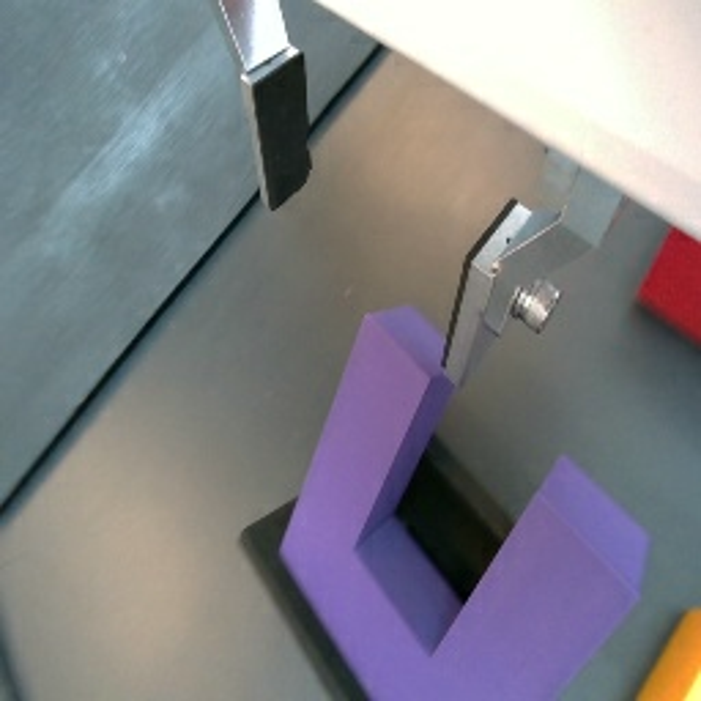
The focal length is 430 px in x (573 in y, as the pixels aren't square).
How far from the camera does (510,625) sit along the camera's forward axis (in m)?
0.130

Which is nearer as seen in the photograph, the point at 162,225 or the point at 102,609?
the point at 102,609

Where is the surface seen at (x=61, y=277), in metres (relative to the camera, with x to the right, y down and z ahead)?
(-0.182, -0.035, 0.274)

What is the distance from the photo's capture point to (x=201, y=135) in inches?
11.52

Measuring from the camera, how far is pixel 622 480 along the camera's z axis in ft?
0.656

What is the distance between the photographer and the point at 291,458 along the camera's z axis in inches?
9.59

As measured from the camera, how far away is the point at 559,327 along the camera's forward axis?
23.0 centimetres

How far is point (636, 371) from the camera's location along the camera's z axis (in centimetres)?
21.4

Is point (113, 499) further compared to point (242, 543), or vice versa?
point (113, 499)

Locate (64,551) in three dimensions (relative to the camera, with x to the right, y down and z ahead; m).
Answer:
(-0.171, 0.093, 0.260)

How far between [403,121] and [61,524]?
11.92 inches

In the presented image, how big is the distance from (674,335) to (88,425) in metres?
0.350

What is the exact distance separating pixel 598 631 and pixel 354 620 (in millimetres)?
89

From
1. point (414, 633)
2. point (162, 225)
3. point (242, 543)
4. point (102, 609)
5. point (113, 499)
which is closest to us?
point (414, 633)

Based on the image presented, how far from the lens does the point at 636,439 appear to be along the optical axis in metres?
0.204

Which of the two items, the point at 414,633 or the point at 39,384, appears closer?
the point at 414,633

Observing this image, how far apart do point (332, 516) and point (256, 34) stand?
0.431 ft

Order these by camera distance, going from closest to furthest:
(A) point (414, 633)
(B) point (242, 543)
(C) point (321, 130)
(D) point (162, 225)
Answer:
(A) point (414, 633)
(B) point (242, 543)
(D) point (162, 225)
(C) point (321, 130)

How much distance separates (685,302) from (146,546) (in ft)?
0.981

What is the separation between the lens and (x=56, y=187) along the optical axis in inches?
10.61

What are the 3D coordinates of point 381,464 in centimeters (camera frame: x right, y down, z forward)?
(1.4, 3.1, 15.5)

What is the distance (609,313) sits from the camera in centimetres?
22.6

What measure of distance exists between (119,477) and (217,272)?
11.9 centimetres
